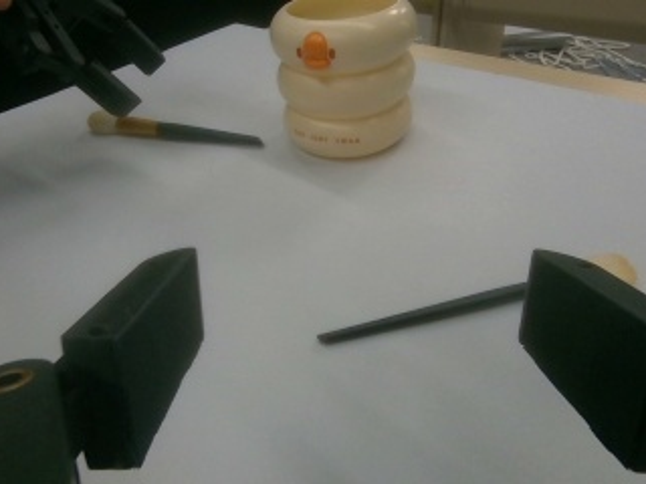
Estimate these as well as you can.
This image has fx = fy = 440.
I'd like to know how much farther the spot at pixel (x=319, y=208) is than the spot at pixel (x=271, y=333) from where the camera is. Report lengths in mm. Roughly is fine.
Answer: 74
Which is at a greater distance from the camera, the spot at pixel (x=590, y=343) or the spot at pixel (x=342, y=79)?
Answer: spot at pixel (x=342, y=79)
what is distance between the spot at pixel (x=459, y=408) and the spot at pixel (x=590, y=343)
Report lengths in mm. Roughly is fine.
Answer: 114
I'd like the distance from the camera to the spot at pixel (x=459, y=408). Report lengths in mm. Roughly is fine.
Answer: 181
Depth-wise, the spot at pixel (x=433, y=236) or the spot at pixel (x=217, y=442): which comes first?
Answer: spot at pixel (x=217, y=442)
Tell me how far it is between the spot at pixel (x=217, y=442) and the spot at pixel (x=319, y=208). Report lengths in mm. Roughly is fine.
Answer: 160
